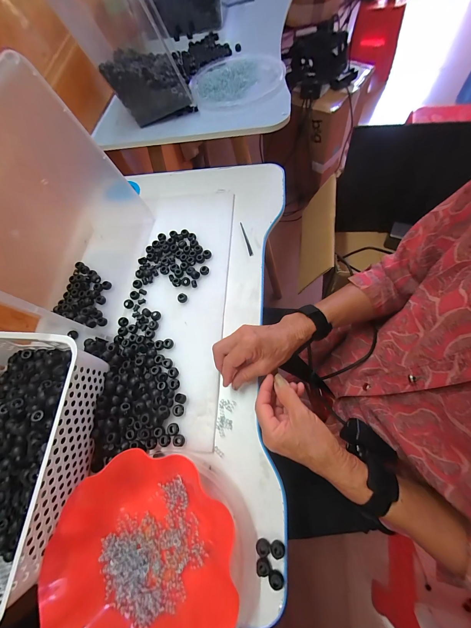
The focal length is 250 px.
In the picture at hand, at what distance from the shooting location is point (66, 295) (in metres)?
0.506

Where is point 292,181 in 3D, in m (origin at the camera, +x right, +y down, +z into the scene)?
(0.282, -0.651, 1.229)

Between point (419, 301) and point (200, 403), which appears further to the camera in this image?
point (200, 403)

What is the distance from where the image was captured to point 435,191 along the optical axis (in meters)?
0.610

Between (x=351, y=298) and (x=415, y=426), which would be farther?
(x=351, y=298)

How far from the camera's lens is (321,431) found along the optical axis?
0.292m

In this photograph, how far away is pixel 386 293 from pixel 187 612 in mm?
489

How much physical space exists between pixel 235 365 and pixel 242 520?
0.673 feet

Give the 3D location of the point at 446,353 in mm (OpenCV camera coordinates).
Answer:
(209, 39, 247)

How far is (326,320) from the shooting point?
14.82 inches

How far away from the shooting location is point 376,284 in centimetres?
38.4

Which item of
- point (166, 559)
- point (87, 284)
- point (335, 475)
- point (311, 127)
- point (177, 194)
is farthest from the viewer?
point (311, 127)

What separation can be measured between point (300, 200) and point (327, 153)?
0.264m

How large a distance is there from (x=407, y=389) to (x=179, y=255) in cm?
43.5

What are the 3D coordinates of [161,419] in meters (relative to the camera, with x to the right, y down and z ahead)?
(-0.113, 0.162, 0.384)

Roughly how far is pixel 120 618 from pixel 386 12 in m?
2.451

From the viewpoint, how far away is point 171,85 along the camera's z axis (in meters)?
0.577

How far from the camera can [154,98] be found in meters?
0.579

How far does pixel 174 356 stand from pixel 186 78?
0.699 m

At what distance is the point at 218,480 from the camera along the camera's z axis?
0.357m

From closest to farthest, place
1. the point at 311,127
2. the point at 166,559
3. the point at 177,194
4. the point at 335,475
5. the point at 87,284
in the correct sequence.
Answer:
the point at 335,475 → the point at 166,559 → the point at 87,284 → the point at 177,194 → the point at 311,127

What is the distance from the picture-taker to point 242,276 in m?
0.492
